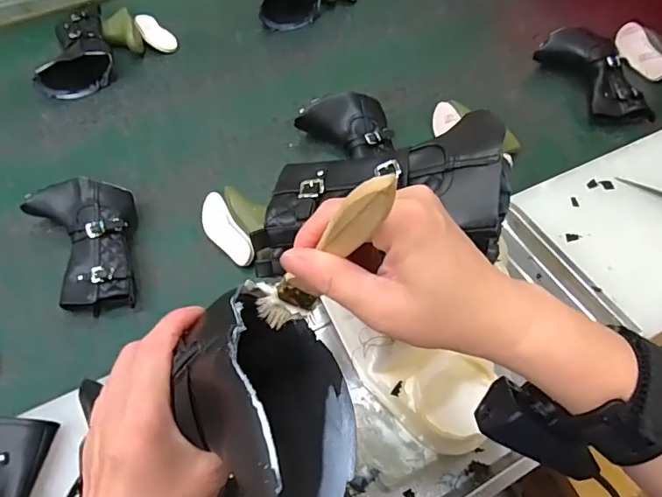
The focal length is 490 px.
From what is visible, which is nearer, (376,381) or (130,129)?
(376,381)

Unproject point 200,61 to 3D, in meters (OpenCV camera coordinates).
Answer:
(-0.255, -0.367, 0.959)

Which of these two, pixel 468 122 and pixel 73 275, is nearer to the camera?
pixel 468 122

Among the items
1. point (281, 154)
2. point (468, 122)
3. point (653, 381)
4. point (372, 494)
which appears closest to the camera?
point (653, 381)

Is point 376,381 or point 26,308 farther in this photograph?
point 26,308

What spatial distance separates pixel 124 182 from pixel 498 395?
67.9 cm

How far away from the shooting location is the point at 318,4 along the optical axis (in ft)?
3.291

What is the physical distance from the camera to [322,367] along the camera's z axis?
0.266 metres

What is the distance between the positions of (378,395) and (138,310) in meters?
0.346

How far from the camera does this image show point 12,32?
1.025m

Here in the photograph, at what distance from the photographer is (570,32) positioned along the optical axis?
2.912ft

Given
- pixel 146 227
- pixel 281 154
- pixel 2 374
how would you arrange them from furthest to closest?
pixel 281 154, pixel 146 227, pixel 2 374

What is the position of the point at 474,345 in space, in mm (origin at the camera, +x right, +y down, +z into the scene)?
(66, 45, 225)

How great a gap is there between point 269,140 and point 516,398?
0.648 meters

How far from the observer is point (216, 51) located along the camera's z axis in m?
0.975

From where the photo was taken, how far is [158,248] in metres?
0.715

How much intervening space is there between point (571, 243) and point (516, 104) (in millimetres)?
335

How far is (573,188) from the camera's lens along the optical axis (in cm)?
69.7

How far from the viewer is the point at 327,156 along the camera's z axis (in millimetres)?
790

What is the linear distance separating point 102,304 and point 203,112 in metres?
0.395

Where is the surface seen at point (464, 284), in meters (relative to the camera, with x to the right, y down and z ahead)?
(0.059, 0.016, 0.215)

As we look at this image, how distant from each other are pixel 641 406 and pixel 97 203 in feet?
2.231

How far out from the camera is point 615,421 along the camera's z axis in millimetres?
229
